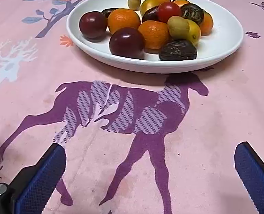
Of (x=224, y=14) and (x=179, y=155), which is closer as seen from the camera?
(x=179, y=155)

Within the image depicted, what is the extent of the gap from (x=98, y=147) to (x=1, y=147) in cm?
9.9

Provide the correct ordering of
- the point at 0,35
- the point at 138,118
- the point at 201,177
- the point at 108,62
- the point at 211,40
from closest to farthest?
the point at 201,177, the point at 138,118, the point at 108,62, the point at 211,40, the point at 0,35

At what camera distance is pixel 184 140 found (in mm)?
179

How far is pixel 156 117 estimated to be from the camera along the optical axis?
0.640 feet

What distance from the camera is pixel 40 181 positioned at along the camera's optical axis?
87mm

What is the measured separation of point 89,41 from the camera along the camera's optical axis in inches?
10.79

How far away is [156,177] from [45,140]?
10.3cm

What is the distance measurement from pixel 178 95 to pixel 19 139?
16.7cm

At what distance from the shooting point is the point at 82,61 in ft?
0.834

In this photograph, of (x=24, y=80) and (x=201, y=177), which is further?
(x=24, y=80)

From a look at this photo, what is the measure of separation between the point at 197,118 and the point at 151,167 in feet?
0.219

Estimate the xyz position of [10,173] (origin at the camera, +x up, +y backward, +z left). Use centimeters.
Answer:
(-5.9, -15.6, 10.6)

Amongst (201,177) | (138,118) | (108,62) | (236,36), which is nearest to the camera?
(201,177)

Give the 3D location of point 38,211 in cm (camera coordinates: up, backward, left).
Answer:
(-4.8, -8.1, 4.3)

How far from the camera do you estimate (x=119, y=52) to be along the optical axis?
8.85 inches

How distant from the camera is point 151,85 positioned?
0.224m

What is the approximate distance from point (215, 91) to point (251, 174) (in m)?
0.140

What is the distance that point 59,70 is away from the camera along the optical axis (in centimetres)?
24.7

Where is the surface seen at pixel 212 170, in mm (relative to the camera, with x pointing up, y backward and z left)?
(-52, -157, -63)

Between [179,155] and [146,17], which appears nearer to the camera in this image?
[179,155]

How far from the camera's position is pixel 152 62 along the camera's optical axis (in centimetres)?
19.7

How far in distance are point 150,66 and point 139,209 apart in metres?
0.128
